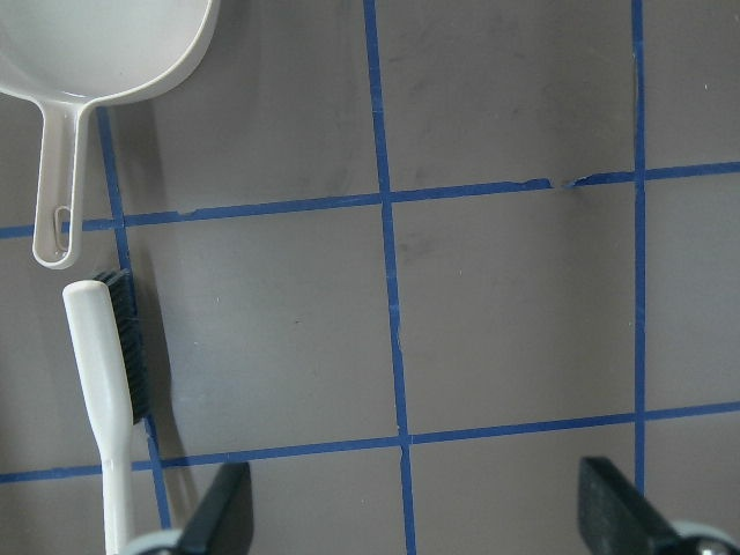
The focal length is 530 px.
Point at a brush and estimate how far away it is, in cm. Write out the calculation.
Pixel: (98, 303)
Opposite edges: (89, 417), (148, 407)
Size in pixels = √((148 − 89)² + (417 − 407)²) = 60 px
Actual size ≈ 5.4 cm
Depth = focal length × actual size / size in pixels = 530 × 5.4 / 60 = 47.7 cm
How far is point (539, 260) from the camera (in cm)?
50.8
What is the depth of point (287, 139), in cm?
48.1
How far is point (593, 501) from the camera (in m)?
0.136
